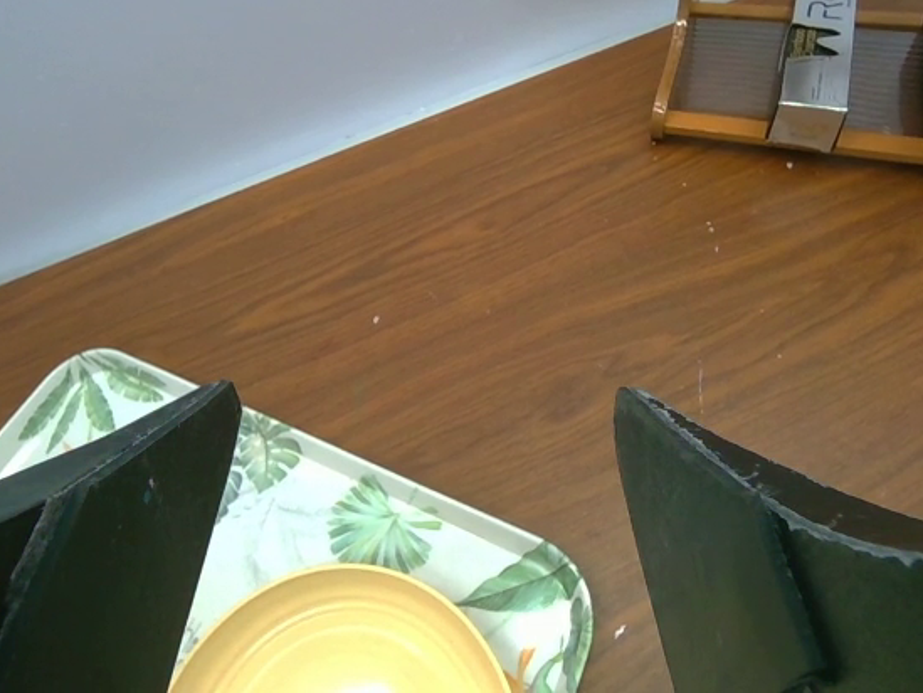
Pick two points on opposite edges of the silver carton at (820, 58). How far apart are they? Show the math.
Real size ≈ 5.1 cm
Edges: (782, 52), (851, 63)
Apparent size = √((851 - 782)² + (63 - 52)²) = 70 px
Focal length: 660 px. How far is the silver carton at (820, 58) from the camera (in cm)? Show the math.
Depth = focal length · real size / apparent size = 660 · 5.1 / 70 = 48.1 cm
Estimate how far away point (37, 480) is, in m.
0.09
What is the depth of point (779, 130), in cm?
50.4
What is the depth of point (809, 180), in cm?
51.9
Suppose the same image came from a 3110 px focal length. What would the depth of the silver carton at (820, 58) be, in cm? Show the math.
Depth = focal length · real size / apparent size = 3110 · 5.1 / 70 = 226.6 cm
